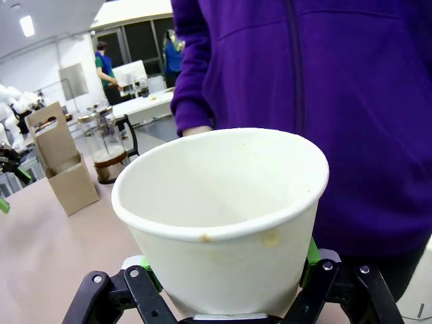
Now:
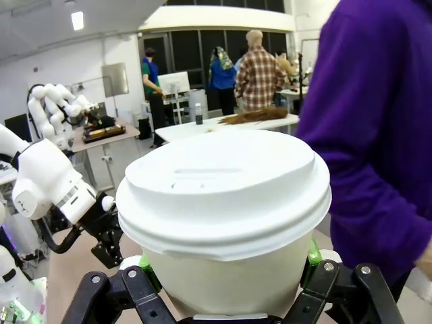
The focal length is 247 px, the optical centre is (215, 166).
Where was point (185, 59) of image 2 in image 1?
[140, 50]
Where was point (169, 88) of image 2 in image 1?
[126, 79]
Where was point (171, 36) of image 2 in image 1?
[125, 30]
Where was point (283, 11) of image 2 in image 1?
out of view
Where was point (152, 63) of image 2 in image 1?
[104, 56]
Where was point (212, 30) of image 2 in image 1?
[165, 18]
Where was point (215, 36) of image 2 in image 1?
[168, 23]
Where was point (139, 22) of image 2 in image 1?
[89, 20]
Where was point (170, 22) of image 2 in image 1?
[120, 16]
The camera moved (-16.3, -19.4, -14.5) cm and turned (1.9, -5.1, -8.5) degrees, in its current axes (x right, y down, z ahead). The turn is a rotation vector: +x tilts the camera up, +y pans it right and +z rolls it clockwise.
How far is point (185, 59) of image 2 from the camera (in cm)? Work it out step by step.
Match in image 1: (140, 50)
Lens distortion: too large to triangulate
Estimated depth ≈ 624.1 cm
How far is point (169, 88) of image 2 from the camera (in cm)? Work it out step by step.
Match in image 1: (126, 79)
Lens distortion: too large to triangulate
Estimated depth ≈ 470.0 cm
